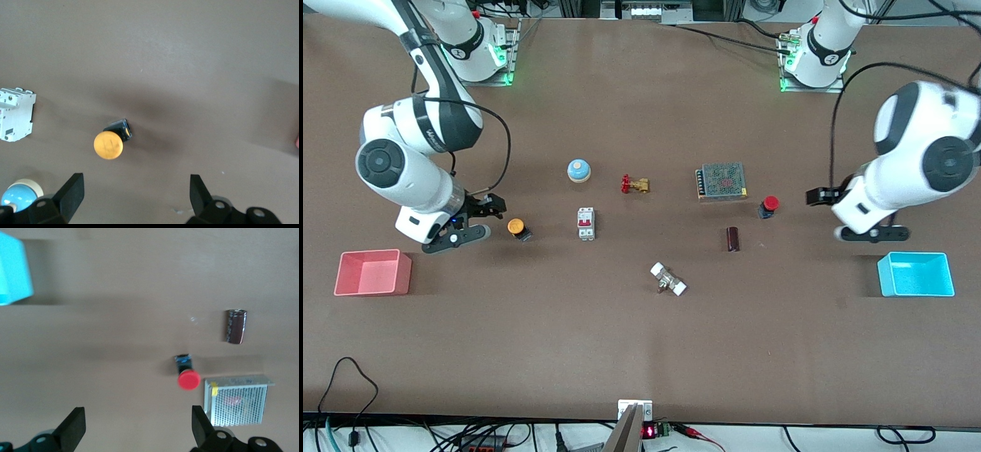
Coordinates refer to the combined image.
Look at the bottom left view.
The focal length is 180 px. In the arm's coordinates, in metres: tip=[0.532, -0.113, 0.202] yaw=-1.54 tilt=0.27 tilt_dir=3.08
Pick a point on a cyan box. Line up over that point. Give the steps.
Cyan box: pixel (14, 271)
Spot straight below the gripper: (148, 336)
Offset right in the image ≈ -0.208 m
Offset up in the image ≈ 0.124 m
Image right, in the arm's axes = (cos(yaw), sin(yaw)) = (cos(-1.54), sin(-1.54)) = (0.031, -1.000)
Image up, in the arm's axes = (-sin(yaw), cos(yaw)) = (1.000, 0.031)
Move = offset right · image right + offset up · image up = -0.208 · (0.031, -1.000) + 0.124 · (1.000, 0.031) = (0.118, 0.212) m
Target = tip + move = (0.532, -0.113) + (0.118, 0.212) = (0.650, 0.099) m
Length of the move = √(0.118² + 0.212²) = 0.243 m
Lined up already (within 0.02 m)? 0.243 ≥ 0.02, so no
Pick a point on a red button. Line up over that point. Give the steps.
Red button: pixel (188, 378)
Spot straight below the gripper: (148, 336)
Offset right in the image ≈ 0.070 m
Offset up in the image ≈ -0.053 m
Image right, in the arm's axes = (cos(yaw), sin(yaw)) = (cos(-1.54), sin(-1.54)) = (0.031, -1.000)
Image up, in the arm's axes = (-sin(yaw), cos(yaw)) = (1.000, 0.031)
Move = offset right · image right + offset up · image up = 0.070 · (0.031, -1.000) + (-0.053) · (1.000, 0.031) = (-0.051, -0.072) m
Target = tip + move = (0.532, -0.113) + (-0.051, -0.072) = (0.481, -0.185) m
Length of the move = √((-0.051)² + (-0.072)²) = 0.088 m
Lined up already (within 0.02 m)? 0.088 ≥ 0.02, so no
